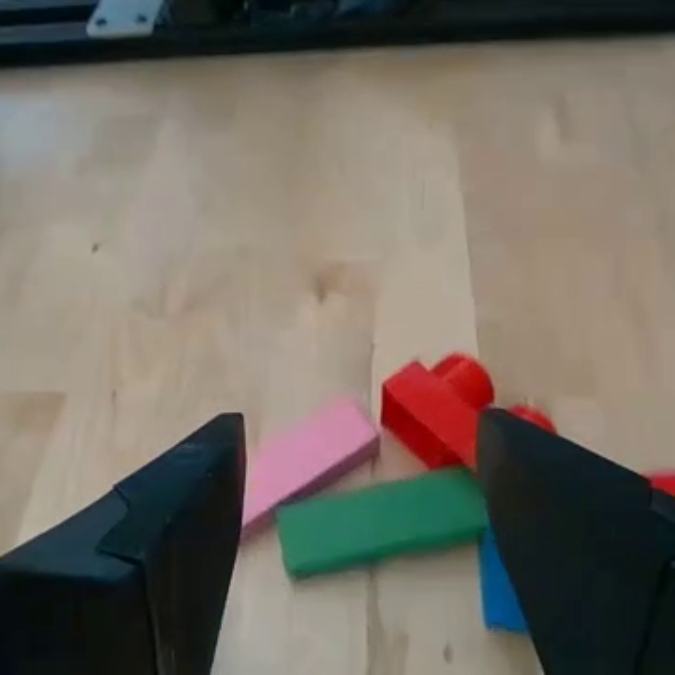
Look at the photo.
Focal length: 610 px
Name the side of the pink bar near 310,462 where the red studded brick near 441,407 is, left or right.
Right

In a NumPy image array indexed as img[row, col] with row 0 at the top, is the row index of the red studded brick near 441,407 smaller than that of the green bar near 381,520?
Yes

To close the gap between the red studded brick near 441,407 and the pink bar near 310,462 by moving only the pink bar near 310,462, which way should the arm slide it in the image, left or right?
Right

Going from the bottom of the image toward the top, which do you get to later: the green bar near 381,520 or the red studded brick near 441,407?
The red studded brick

